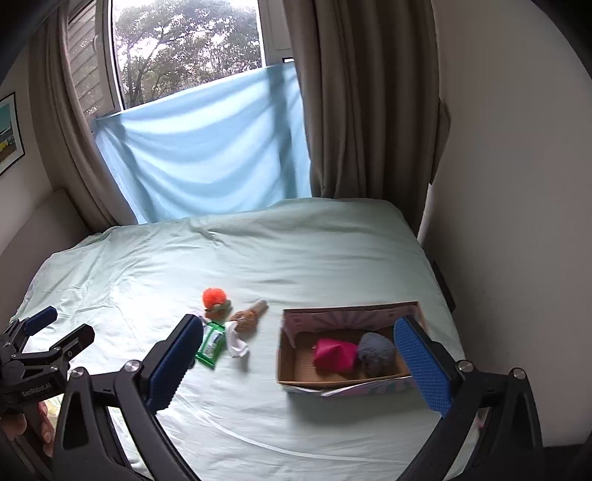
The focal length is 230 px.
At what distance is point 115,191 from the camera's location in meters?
0.898

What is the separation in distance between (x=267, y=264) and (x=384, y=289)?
1.080 ft

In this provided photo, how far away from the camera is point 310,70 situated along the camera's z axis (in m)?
0.581

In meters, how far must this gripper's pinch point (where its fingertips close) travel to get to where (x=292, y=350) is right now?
0.343

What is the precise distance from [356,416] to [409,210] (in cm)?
81.8

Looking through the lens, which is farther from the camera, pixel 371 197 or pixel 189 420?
pixel 371 197

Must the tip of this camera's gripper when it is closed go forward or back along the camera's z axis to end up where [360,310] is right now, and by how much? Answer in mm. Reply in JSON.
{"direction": "forward", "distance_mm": 298}

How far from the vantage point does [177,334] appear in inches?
3.47

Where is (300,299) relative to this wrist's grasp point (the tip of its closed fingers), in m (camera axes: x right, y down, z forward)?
(0.006, 0.082, 0.425)

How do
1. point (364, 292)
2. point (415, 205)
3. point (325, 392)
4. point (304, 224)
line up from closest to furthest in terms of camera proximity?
1. point (325, 392)
2. point (364, 292)
3. point (304, 224)
4. point (415, 205)

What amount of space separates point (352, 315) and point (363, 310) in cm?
2.8

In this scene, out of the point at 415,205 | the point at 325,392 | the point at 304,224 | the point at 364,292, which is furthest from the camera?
the point at 415,205

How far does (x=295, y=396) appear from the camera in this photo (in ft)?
1.253

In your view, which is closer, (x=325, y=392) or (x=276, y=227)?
(x=325, y=392)

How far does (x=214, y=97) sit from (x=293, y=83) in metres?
0.332

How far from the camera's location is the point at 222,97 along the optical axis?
75.2cm

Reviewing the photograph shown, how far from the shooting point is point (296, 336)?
47.2 centimetres

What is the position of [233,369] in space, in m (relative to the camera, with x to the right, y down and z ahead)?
(-0.139, 0.258, 0.437)

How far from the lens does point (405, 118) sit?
665 millimetres

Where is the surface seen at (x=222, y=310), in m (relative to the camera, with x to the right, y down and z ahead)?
(-0.189, 0.153, 0.548)

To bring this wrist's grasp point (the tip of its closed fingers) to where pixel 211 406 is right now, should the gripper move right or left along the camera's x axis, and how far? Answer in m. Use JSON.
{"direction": "left", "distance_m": 0.180}

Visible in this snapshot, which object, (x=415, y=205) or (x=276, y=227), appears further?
(x=415, y=205)

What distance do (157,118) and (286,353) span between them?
1.077 meters

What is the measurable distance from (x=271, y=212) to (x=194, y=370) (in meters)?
0.551

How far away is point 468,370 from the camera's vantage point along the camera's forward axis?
0.198 ft

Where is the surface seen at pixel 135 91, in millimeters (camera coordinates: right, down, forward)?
(-856, -838, 748)

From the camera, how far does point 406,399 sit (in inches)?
13.19
